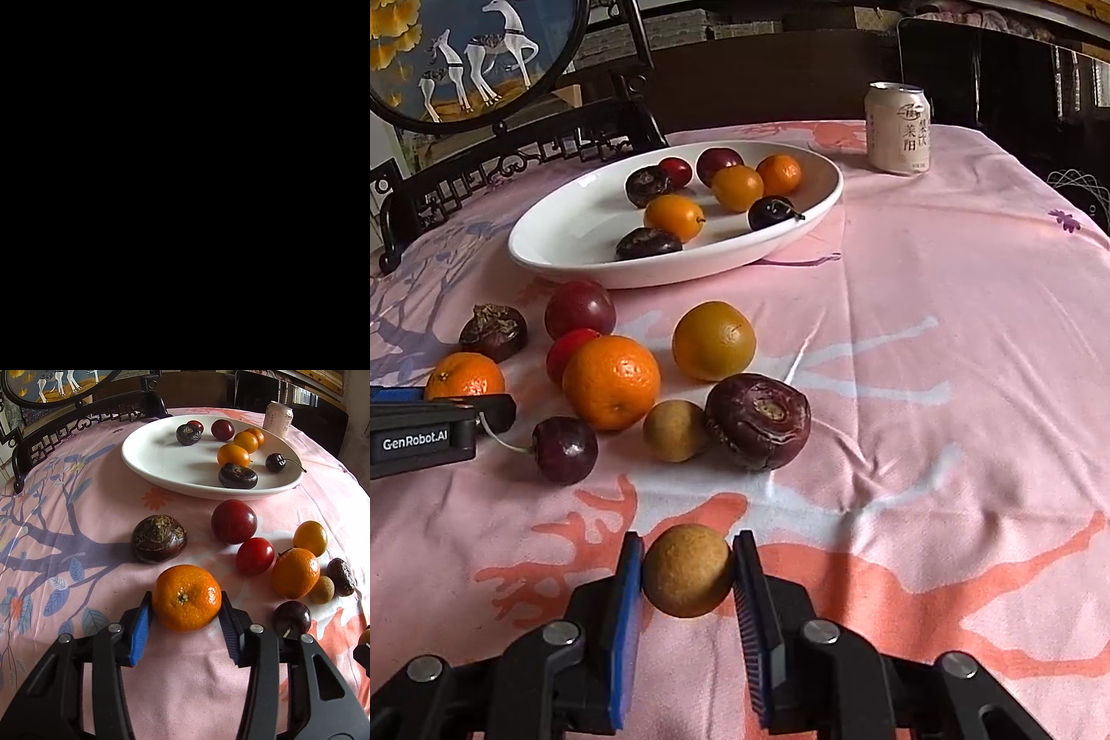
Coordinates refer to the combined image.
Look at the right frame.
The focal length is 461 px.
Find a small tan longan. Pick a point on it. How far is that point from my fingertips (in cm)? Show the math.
Where the fingertips would meet: pixel (696, 557), depth ≈ 12.9 cm
Small tan longan: pixel (686, 570), depth ≈ 10.7 cm
Forward = object depth - fingertip depth = 10.7 - 12.9 = -2.2 cm
Right of the fingertips ≈ -0.2 cm
Down from the fingertips ≈ -0.3 cm
Distance = √(forward² + right² + down²) = √((-2.2)² + (-0.2)² + (-0.3)²) = 2.2 cm
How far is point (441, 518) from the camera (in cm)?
18.7
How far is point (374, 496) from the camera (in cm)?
20.4
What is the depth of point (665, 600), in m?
0.108
